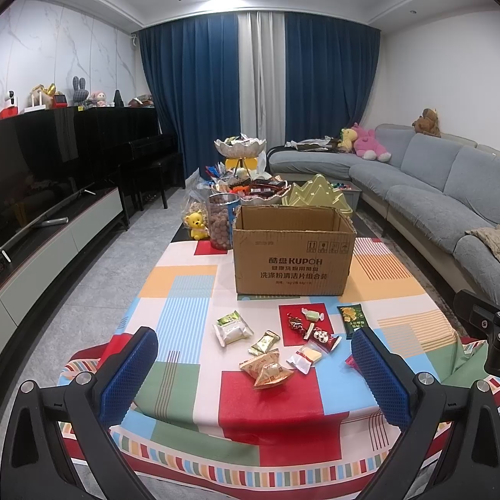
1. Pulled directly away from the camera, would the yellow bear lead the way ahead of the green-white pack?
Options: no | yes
yes
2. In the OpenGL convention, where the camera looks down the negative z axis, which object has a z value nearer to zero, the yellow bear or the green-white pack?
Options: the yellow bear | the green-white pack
the green-white pack
